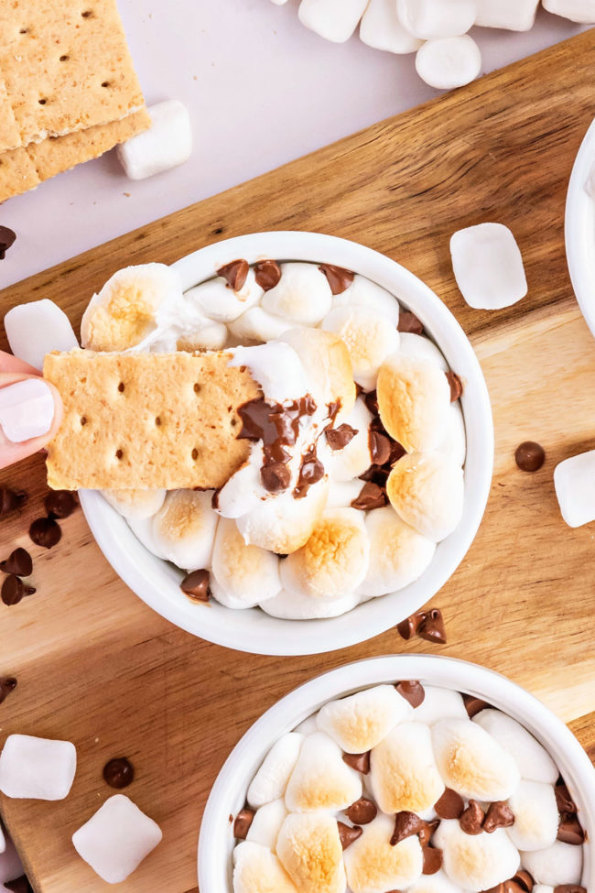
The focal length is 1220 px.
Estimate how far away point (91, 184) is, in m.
0.333
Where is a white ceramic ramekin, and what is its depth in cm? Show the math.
Position in the image: (366, 614)
Endpoints: (231, 647), (410, 273)
Size in pixels = √((410 − 231)² + (647 − 273)²) = 415 px
Actual size ≈ 10.0 cm
Distance from the camera = focal length × actual size / size in pixels = 1220 × 10.0 / 415 = 29.4 cm
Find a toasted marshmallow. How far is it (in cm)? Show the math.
Position in the image: (131, 307)
Endpoints: (82, 344), (176, 272)
Size in pixels = √((176 − 82)² + (344 − 272)²) = 118 px
Actual size ≈ 2.8 cm
Distance from the camera = focal length × actual size / size in pixels = 1220 × 2.8 / 118 = 28.9 cm
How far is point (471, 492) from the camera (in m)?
0.294
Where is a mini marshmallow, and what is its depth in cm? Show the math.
Position in the image: (413, 401)
Endpoints: (399, 353), (425, 450)
Size in pixels = √((425 − 399)² + (450 − 353)²) = 100 px
Actual size ≈ 2.4 cm
Distance from the camera = focal length × actual size / size in pixels = 1220 × 2.4 / 100 = 29.3 cm
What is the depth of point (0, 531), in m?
0.330
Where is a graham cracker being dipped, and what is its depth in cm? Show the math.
Position in the image: (147, 419)
Endpoints: (61, 425), (261, 394)
Size in pixels = √((261 − 61)² + (425 − 394)²) = 202 px
Actual size ≈ 4.7 cm
Distance from the camera = focal length × actual size / size in pixels = 1220 × 4.7 / 202 = 28.4 cm
